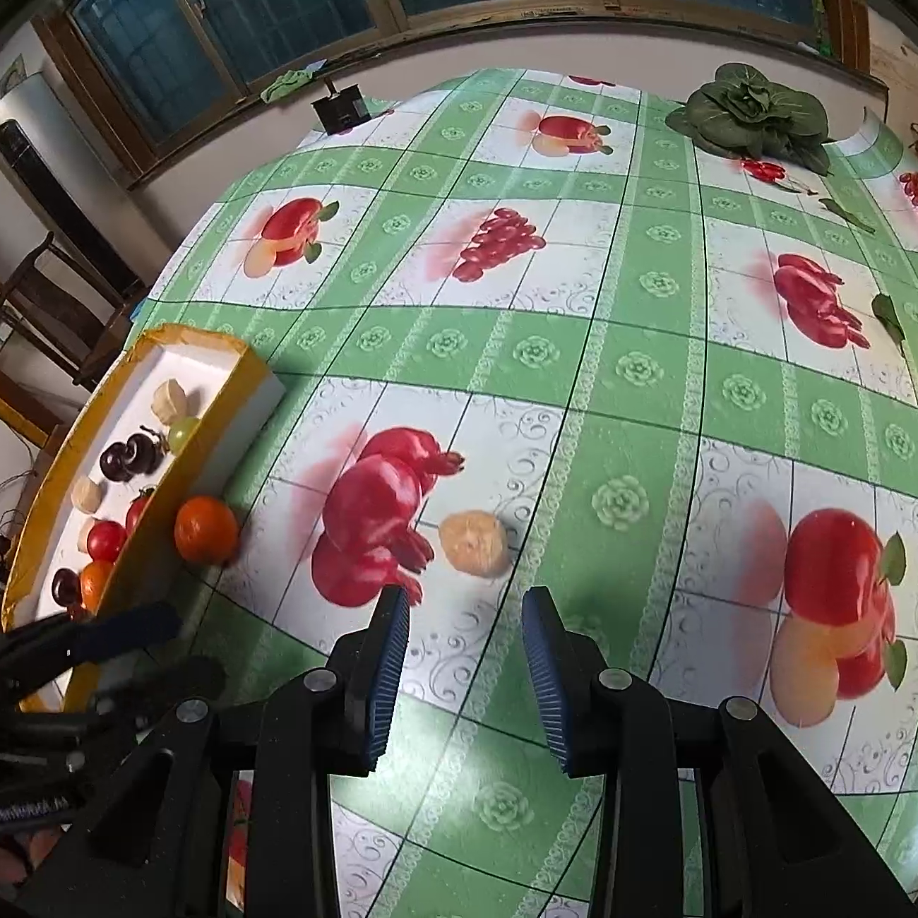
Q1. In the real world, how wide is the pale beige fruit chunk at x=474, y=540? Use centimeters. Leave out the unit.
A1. 2.3

